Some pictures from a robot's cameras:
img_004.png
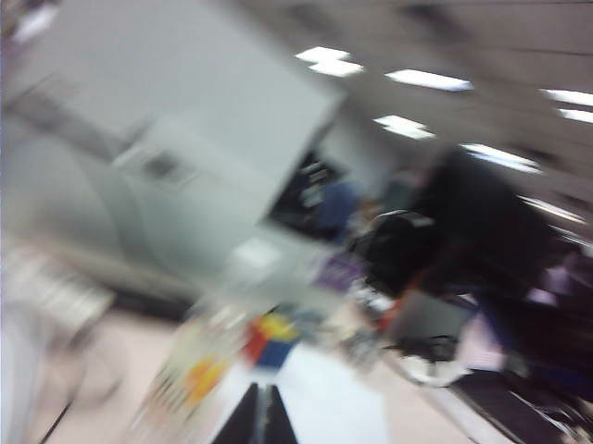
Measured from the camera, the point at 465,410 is 93.7 centimeters away.
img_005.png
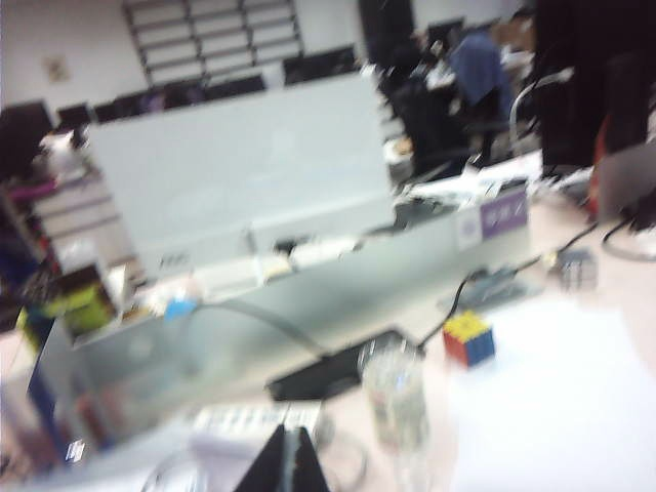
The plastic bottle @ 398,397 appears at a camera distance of 46.0 centimeters.
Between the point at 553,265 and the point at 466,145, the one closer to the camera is the point at 553,265.
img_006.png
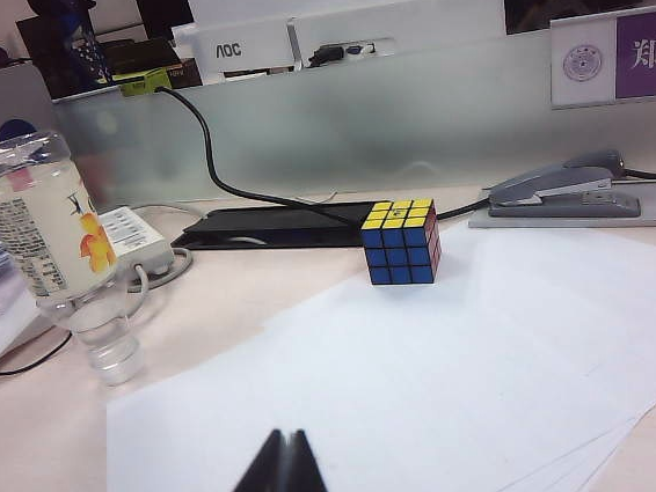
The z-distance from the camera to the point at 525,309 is 40.4 centimeters.
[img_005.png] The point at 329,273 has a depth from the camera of 82.8 centimeters.
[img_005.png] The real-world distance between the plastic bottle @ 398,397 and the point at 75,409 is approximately 42.9 centimeters.
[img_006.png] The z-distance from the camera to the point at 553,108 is 55.3 centimeters.
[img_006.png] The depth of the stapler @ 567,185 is 50.0 centimeters.
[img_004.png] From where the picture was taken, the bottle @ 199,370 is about 38.8 centimeters away.
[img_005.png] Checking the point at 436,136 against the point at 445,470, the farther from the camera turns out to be the point at 436,136.
